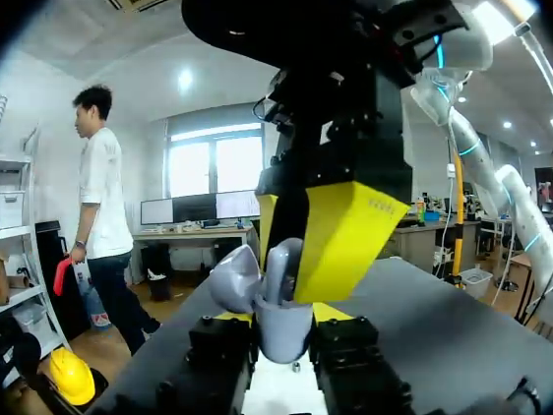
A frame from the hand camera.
**How far off is the pale grey earbud case near <278, 321> from whoever took this picture?
1) 0.08 m
2) 0.04 m**
1

**Say the depth of the point at <123, 110>.
1) 3.82 m
2) 2.10 m**
2

**Camera-to-point at <151, 125> range?
1) 5.00 m
2) 2.80 m**
2

**How far back from the lens is the point at <417, 114>?
1) 2.55 m
2) 3.67 m
3) 5.27 m**
1

